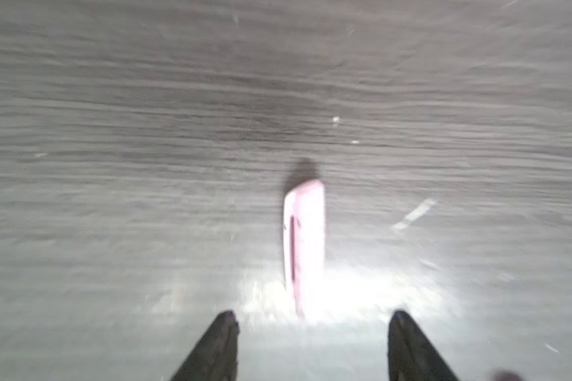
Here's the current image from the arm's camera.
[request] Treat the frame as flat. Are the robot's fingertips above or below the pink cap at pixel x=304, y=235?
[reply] below
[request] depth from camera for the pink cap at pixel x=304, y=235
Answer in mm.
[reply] 136
